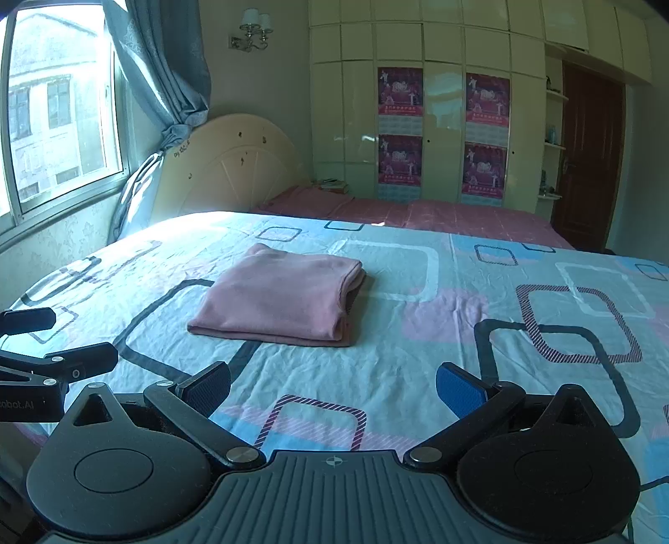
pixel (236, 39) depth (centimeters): 136.3
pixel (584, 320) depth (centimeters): 45.0
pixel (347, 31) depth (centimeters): 207.1
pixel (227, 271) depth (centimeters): 54.5
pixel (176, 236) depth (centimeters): 82.8
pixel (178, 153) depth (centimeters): 119.2
